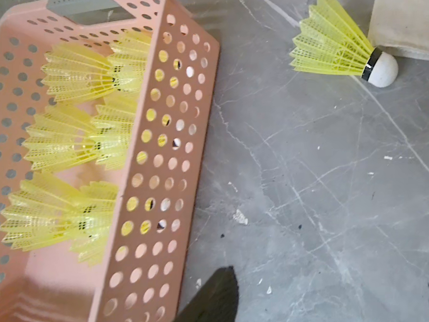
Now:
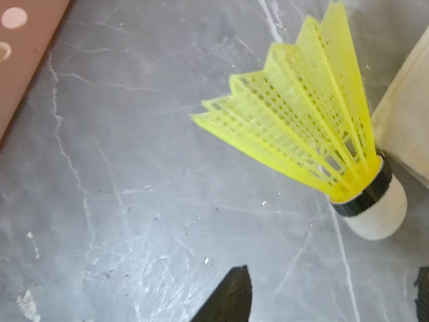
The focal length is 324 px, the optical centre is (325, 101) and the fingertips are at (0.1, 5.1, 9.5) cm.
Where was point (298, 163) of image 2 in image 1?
[334, 65]
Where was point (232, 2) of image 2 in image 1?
[286, 33]
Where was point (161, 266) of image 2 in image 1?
[297, 162]
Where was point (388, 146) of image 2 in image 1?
[376, 43]
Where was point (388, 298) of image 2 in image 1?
[413, 116]
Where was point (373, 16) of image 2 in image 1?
[351, 4]
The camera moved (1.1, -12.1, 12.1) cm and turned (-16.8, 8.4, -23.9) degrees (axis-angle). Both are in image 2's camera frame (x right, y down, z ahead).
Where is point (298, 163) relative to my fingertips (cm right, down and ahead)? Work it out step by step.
Same point in image 1: (334, 65)
Lens distortion: small
Corrected for the turn = (334, 65) rotated by (16.8, -8.4, 23.9) degrees = (322, -38)
Shift in y = -38 − 163 = -201 px
Pixels from centre = -38 − 101 = -139 px
Depth = (focal length × move down − pixels from centre × move ahead) ÷ shift = (324 × (-12.1) − (-139) × 12.1) ÷ (-201) = (-3920.4 − (-1681.9)) ÷ (-201) = -2238.5 ÷ (-201) = 11.1 cm
Right of the camera = (x − centre x) × depth ÷ focal length = (298 − 325) × 11.1 ÷ 324 = -0.9 cm
Down from the camera = (y − centre y) × depth ÷ focal length = (163 − 101) × 11.1 ÷ 324 = 2.1 cm
Offset = (right, down, depth) − fingertips = (-0.9, 2.1, 11.1) − (0.1, 5.1, 9.5) = (-1.0, -3.0, 1.6) cm
Between the fingers? no
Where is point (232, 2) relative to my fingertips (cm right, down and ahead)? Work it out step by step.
Same point in image 1: (286, 33)
Lens distortion: small
Corrected for the turn = (286, 33) rotated by (16.8, -8.4, 23.9) degrees = (287, -99)
Shift in y = -99 − 2 = -101 px
Pixels from centre = -99 − 101 = -200 px
Depth = (focal length × move down − pixels from centre × move ahead) ÷ shift = (324 × (-12.1) − (-200) × 12.1) ÷ (-101) = (-3920.4 − (-2420)) ÷ (-101) = -1500.4 ÷ (-101) = 14.9 cm
Right of the camera ≈ -4.3 cm
Down from the camera ≈ -4.3 cm
Offset = (right, down, depth) − fingertips = (-4.3, -4.3, 14.9) − (0.1, 5.1, 9.5) = (-4.4, -9.4, 5.4) cm
Between the fingers? no
